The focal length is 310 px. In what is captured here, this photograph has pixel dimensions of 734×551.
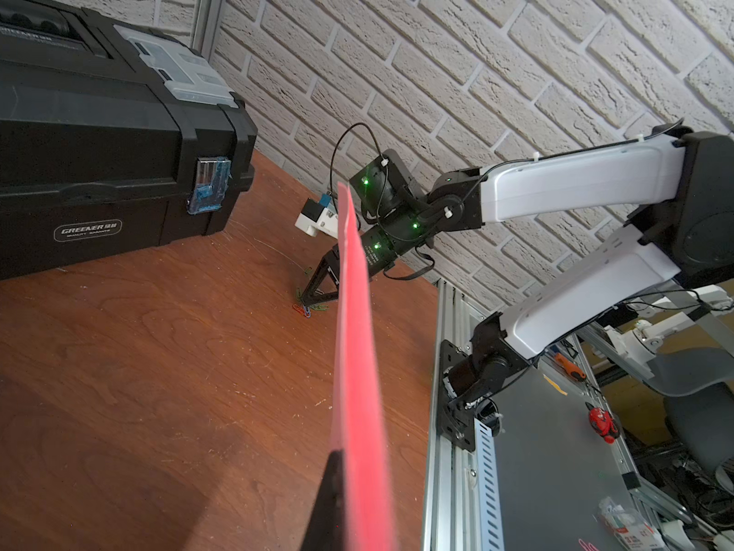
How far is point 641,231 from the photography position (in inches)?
14.92

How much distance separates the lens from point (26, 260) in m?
0.28

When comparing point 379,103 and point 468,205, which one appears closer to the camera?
point 468,205

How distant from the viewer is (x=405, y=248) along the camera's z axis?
444 millimetres

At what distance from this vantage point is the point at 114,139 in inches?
10.58

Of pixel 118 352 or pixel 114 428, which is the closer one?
pixel 114 428

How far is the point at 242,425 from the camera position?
32.4 cm

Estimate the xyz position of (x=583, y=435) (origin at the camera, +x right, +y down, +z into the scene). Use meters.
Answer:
(0.477, 0.332, 0.705)

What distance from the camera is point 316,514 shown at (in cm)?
6.6

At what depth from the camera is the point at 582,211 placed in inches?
26.10

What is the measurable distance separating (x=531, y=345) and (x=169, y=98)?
53.2 cm

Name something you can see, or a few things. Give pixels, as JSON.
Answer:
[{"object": "pink document", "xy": [358, 357]}]

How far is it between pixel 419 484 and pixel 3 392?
441mm

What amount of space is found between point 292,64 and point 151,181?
46.2 cm

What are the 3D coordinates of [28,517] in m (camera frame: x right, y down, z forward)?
(-0.247, 0.165, 0.204)

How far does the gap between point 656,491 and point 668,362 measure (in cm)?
82.9

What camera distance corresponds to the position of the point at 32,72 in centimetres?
22.9
